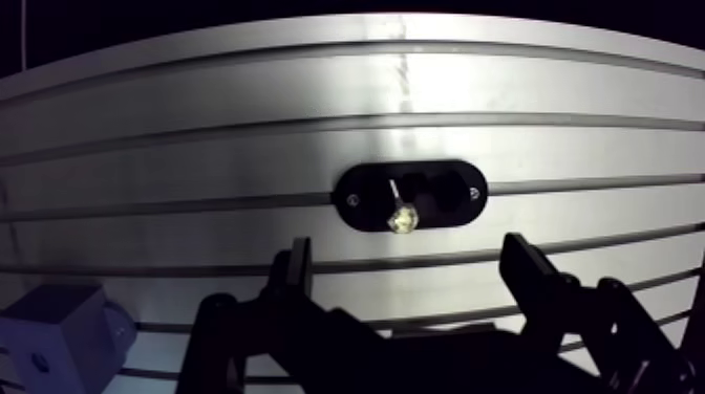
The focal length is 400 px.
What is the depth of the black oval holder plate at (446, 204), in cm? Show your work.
Physical span ≈ 10.7 cm
Opposite edges: (330, 199), (488, 193)
Span in pixels = sqrt((488 - 330)^2 + (199 - 193)^2) = 158 px
Depth = focal length * physical span / span in pixels = 400 * 10.7 / 158 = 27.1 cm
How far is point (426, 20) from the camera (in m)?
0.247
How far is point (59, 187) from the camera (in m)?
0.270
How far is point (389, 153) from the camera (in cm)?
26.6
